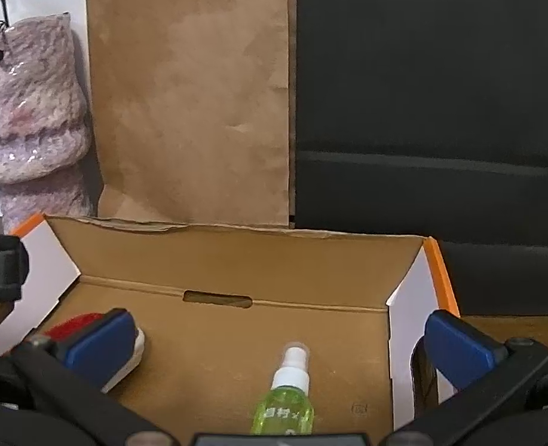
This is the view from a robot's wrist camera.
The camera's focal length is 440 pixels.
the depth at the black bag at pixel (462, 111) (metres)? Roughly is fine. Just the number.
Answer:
0.27
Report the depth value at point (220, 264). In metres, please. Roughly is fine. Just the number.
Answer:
0.35
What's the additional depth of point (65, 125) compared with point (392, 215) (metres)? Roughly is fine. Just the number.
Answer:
0.06
